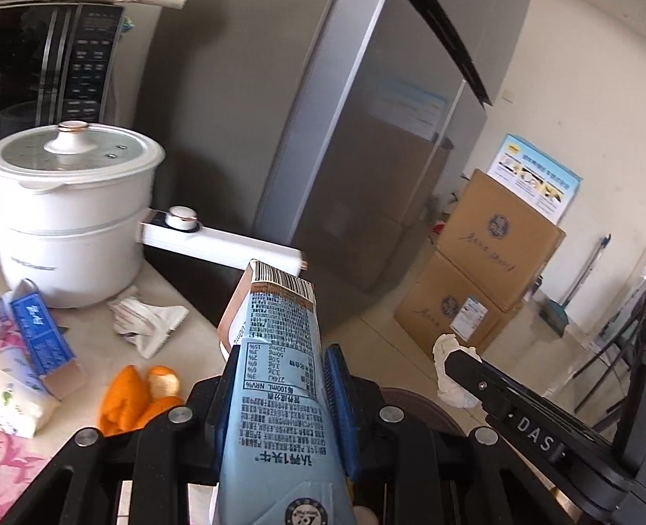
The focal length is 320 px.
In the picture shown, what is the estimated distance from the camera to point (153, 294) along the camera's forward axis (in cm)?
38.0

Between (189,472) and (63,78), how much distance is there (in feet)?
1.73

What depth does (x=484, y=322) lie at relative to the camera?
87.9cm

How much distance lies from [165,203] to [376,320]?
2.540 ft

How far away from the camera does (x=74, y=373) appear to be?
0.695ft

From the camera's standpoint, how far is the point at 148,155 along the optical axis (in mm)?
311

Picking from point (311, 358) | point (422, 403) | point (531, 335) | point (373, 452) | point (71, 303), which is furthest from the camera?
point (531, 335)

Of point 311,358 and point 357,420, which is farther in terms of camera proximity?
point 311,358

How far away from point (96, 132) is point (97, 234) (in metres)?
0.18

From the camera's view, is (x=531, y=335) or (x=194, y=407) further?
(x=531, y=335)

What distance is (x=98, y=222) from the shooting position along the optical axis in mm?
262

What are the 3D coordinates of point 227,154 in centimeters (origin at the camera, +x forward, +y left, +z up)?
(47.5, 15.1, 17.7)

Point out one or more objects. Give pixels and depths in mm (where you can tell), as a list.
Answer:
- paper cup (10, 395)
- long handle (221, 246): 364 mm
- light blue milk carton (280, 421): 77 mm
- white electric pot (72, 210): 230 mm
- small blue box (41, 333): 201 mm
- white wrapper (149, 321): 319 mm

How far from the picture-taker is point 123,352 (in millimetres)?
290

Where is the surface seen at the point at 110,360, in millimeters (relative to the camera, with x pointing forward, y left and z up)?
(273, 226, -105)

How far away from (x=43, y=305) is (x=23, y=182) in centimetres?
12.7

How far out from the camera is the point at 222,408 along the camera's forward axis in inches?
3.03

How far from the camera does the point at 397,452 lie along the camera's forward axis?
64mm
